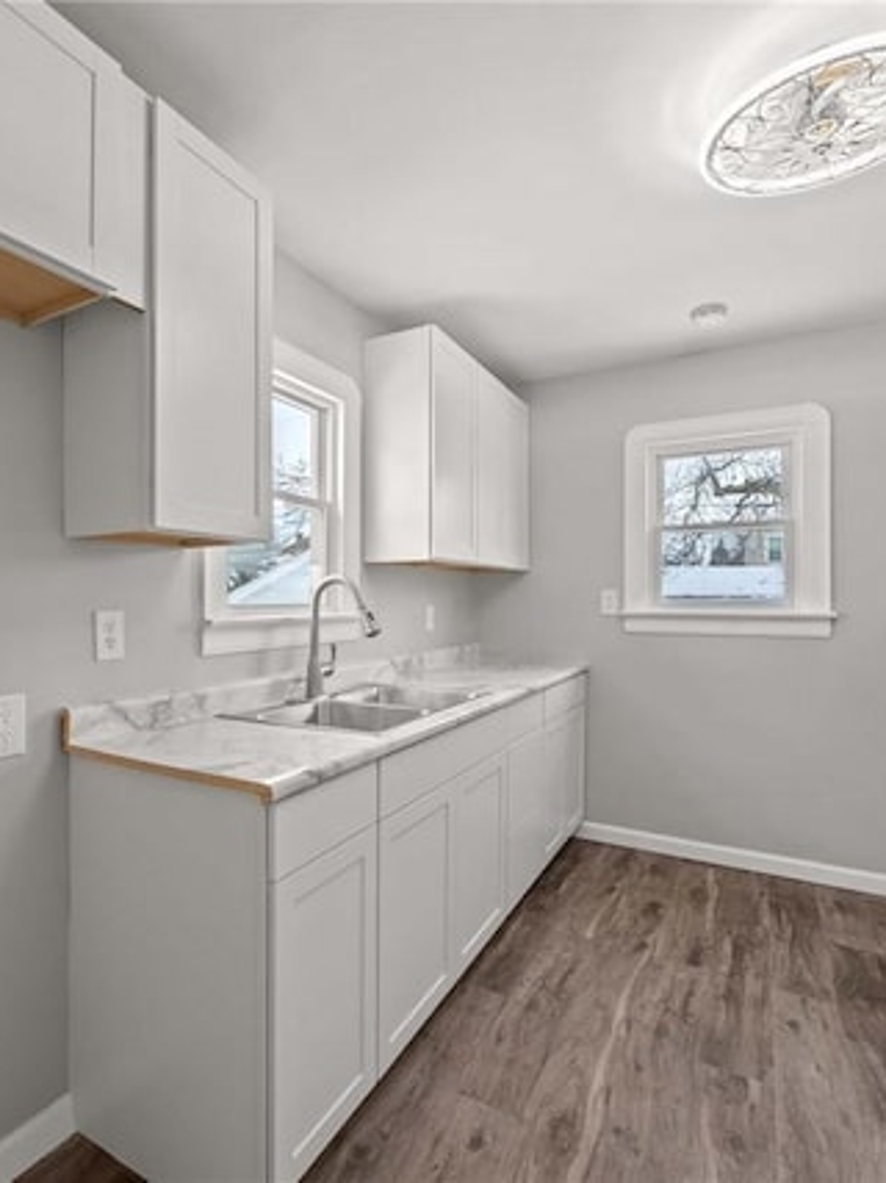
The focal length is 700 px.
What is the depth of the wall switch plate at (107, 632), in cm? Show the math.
Opposite edges: (108, 609), (109, 661)
Real size ~ 13.0 cm
Apparent size = sqrt((109 - 108)**2 + (661 - 609)**2) = 52 px
Distance from the camera = focal length * real size / apparent size = 700 * 13.0 / 52 = 175.0 cm
